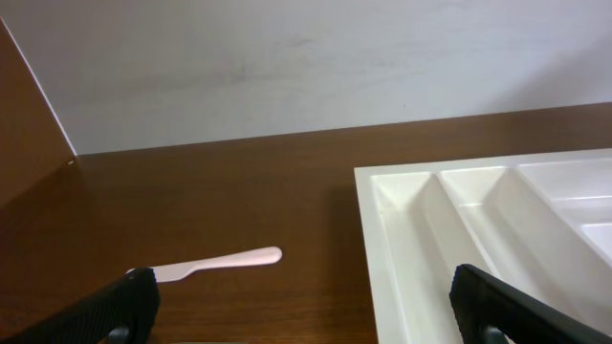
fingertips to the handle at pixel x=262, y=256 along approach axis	18.8 centimetres
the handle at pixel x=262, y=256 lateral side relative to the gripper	Left
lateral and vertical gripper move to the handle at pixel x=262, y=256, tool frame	4.8 centimetres left, 15.4 centimetres down
